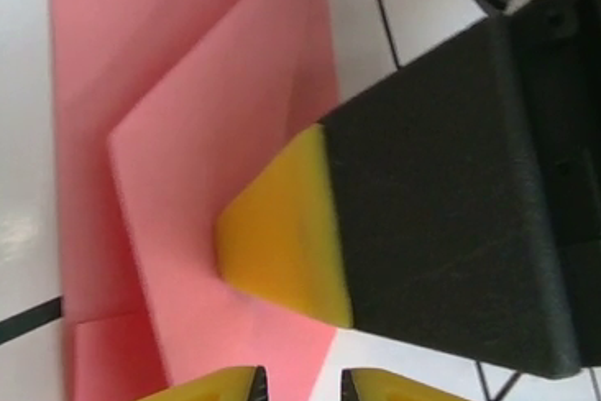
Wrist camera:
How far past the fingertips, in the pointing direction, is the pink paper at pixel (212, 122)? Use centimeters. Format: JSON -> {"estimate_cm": 8.0}
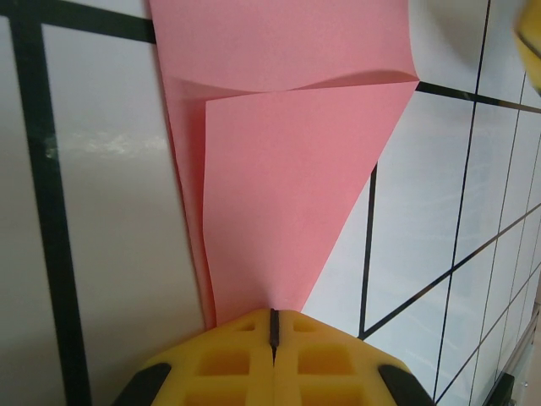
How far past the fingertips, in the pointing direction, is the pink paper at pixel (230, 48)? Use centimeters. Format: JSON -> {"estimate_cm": 1.1}
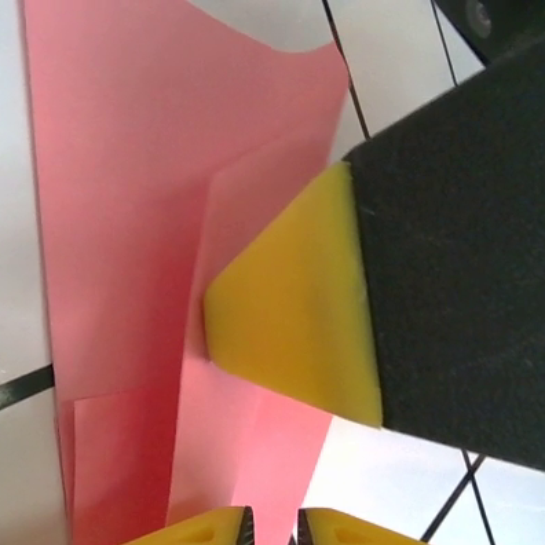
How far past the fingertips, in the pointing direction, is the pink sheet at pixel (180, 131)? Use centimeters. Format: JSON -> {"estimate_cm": 7.1}
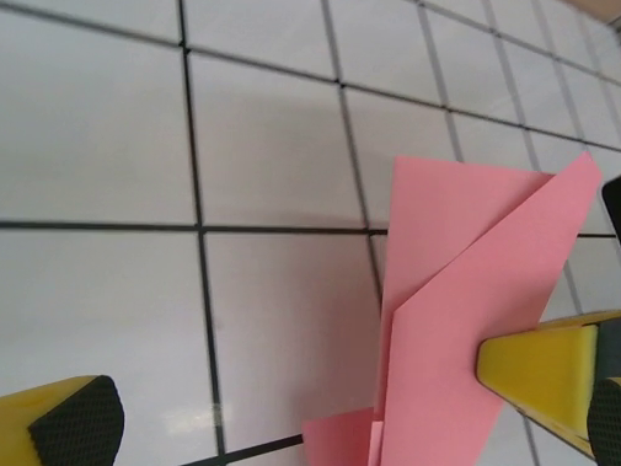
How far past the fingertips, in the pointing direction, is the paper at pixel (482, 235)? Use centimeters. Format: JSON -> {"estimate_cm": 9.0}
